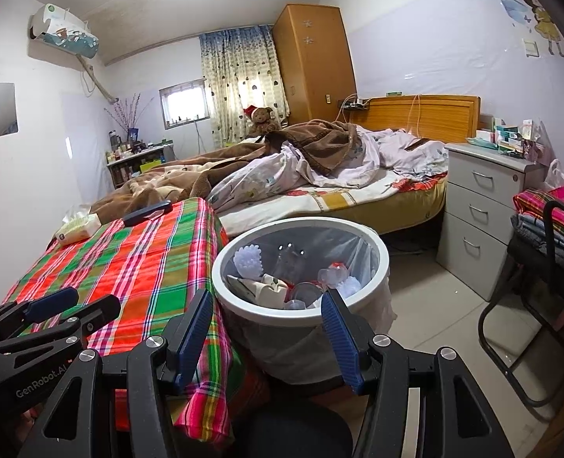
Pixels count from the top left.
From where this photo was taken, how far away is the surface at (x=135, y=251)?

41.1 cm

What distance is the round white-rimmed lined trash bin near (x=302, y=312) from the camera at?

22.4 cm

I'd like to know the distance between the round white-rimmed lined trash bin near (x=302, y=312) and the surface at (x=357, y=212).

68.2 cm

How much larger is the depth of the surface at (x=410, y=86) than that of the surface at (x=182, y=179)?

32.1 cm

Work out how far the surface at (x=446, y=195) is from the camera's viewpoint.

87.1 cm

